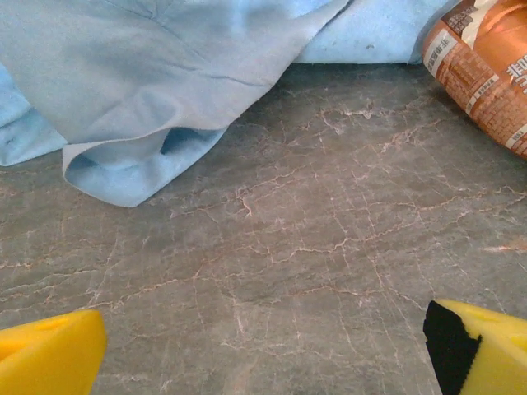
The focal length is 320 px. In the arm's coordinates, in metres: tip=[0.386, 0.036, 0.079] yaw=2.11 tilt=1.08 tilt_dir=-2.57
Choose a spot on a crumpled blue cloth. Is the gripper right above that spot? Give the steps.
Crumpled blue cloth: at (165, 74)
Spot straight below the gripper: (276, 359)
Gap right in the image ≈ -0.056 m
Gap up in the image ≈ 0.140 m
Image right, in the arm's axes = (cos(yaw), sin(yaw)) = (cos(2.11), sin(2.11)) = (-0.513, 0.858)
Image up, in the arm's axes = (-sin(yaw), cos(yaw)) = (-0.858, -0.513)
Move = gap right × image right + gap up × image up = -0.056 × (-0.513, 0.858) + 0.140 × (-0.858, -0.513) = (-0.091, -0.120) m
Target = tip + move = (0.386, 0.036) + (-0.091, -0.120) = (0.295, -0.084) m
Distance to move = √((-0.091)² + (-0.120)²) = 0.151 m
Lined up (within 0.02 m)? 0.151 ≥ 0.02, so no
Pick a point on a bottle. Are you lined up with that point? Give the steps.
Bottle: at (482, 74)
Spot straight below the gripper: (276, 359)
Gap right in the image ≈ 0.122 m
Gap up in the image ≈ 0.134 m
Image right, in the arm's axes = (cos(yaw), sin(yaw)) = (cos(2.11), sin(2.11)) = (-0.513, 0.858)
Image up, in the arm's axes = (-sin(yaw), cos(yaw)) = (-0.858, -0.513)
Move = gap right × image right + gap up × image up = 0.122 × (-0.513, 0.858) + 0.134 × (-0.858, -0.513) = (-0.178, 0.036) m
Target = tip + move = (0.386, 0.036) + (-0.178, 0.036) = (0.208, 0.072) m
Distance to move = √((-0.178)² + 0.036²) = 0.182 m
Lined up (within 0.02 m)? 0.182 ≥ 0.02, so no
